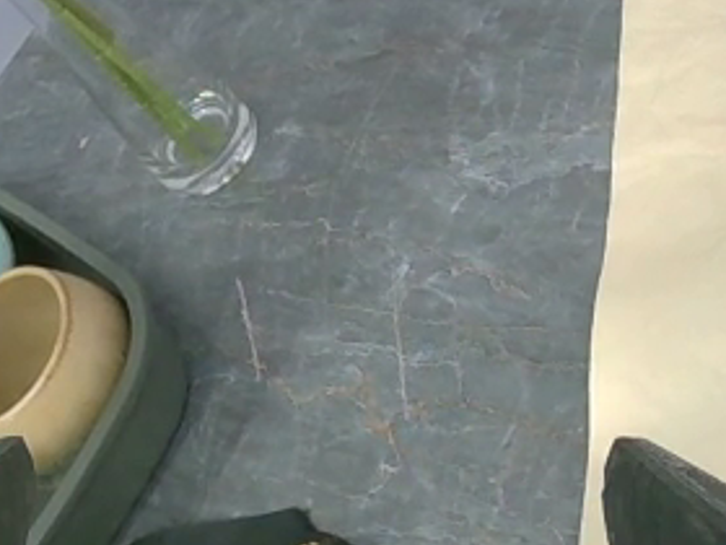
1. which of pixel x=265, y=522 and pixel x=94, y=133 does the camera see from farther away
pixel x=94, y=133
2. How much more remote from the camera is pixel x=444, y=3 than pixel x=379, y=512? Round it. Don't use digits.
fourteen centimetres
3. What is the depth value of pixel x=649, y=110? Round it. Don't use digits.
forty-seven centimetres
